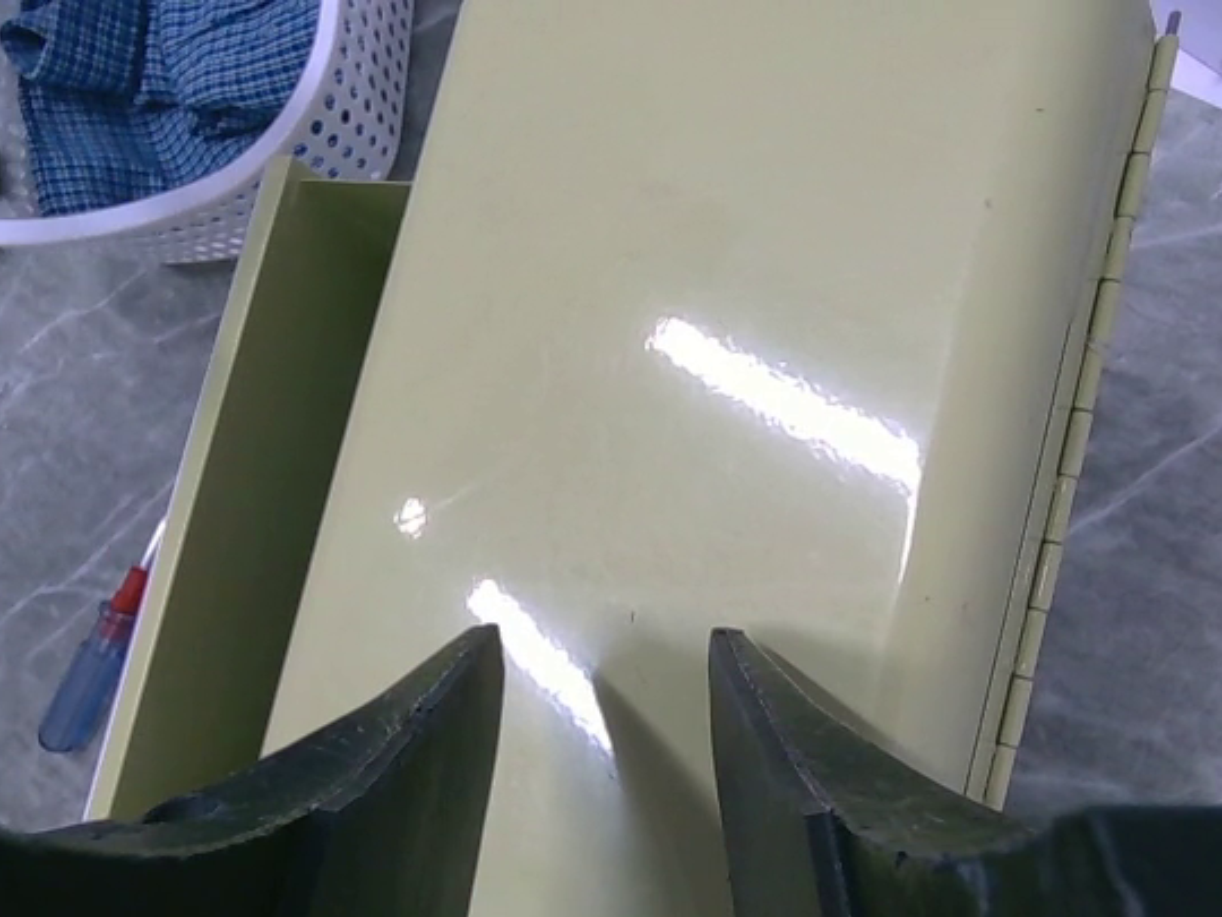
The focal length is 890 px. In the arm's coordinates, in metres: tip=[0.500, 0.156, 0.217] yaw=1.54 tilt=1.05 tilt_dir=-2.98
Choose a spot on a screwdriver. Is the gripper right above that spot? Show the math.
Screwdriver: pixel (78, 712)
Where the gripper would land: (629, 651)
Offset right in the picture: about -0.360 m
Offset up in the picture: about -0.026 m
Picture right, in the arm's axes = (cos(yaw), sin(yaw)) = (cos(1.54), sin(1.54)) = (0.031, 1.000)
Picture up, in the arm's axes = (-sin(yaw), cos(yaw)) = (-1.000, 0.031)
Move = offset right * picture right + offset up * picture up = -0.360 * (0.031, 1.000) + (-0.026) * (-1.000, 0.031) = (0.015, -0.361) m
Goal = tip + move = (0.500, 0.156) + (0.015, -0.361) = (0.515, -0.205) m
Distance to move = sqrt(0.015^2 + (-0.361)^2) = 0.361 m
Lined up (within 0.02 m)? 0.361 >= 0.02, so no
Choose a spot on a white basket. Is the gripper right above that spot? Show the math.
White basket: pixel (338, 123)
Where the gripper would land: (629, 651)
Offset right in the picture: about -0.183 m
Offset up in the picture: about 0.228 m
Picture right, in the arm's axes = (cos(yaw), sin(yaw)) = (cos(1.54), sin(1.54)) = (0.031, 1.000)
Picture up, in the arm's axes = (-sin(yaw), cos(yaw)) = (-1.000, 0.031)
Move = offset right * picture right + offset up * picture up = -0.183 * (0.031, 1.000) + 0.228 * (-1.000, 0.031) = (-0.234, -0.176) m
Goal = tip + move = (0.500, 0.156) + (-0.234, -0.176) = (0.266, -0.020) m
Distance to move = sqrt((-0.234)^2 + (-0.176)^2) = 0.293 m
Lined up (within 0.02 m)? 0.293 >= 0.02, so no
